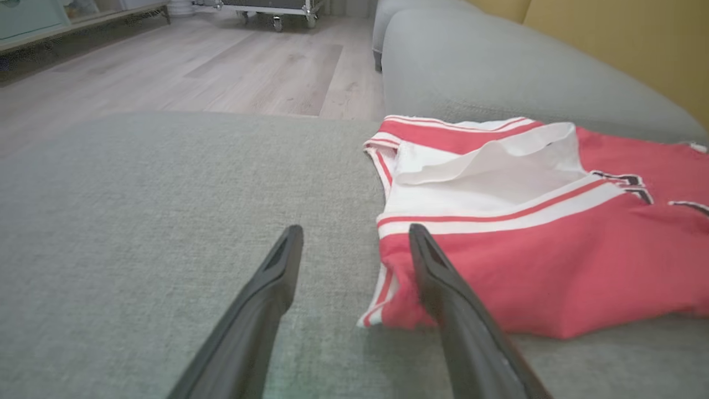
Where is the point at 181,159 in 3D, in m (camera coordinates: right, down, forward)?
(-0.128, -0.038, 0.198)

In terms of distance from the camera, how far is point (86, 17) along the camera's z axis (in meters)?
1.491

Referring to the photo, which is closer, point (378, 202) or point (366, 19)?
point (378, 202)

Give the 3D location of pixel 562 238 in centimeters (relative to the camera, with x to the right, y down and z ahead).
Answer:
(10.3, 1.3, 13.1)

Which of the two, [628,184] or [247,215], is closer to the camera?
[247,215]

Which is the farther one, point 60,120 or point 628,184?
point 60,120

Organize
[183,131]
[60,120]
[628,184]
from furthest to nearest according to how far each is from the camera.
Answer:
[60,120] → [183,131] → [628,184]

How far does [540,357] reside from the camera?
103 mm

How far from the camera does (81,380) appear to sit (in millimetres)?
90

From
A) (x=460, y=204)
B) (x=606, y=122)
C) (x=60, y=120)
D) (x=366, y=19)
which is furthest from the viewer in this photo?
(x=366, y=19)

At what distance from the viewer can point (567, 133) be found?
0.164 m

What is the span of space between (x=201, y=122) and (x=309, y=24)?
2.452 m

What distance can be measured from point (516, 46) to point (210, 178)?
0.732 metres

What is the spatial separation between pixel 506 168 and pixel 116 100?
1.474 meters

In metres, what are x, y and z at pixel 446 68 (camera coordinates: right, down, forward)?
(0.178, -0.274, 0.515)

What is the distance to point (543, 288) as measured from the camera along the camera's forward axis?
0.372ft

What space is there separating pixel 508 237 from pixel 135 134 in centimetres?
29.7

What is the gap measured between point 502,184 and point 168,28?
2772 millimetres

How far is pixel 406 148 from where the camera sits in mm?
183

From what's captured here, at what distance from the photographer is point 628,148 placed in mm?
252

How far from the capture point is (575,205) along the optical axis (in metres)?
0.147

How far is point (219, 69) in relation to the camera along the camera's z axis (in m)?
1.397

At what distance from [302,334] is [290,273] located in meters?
0.035
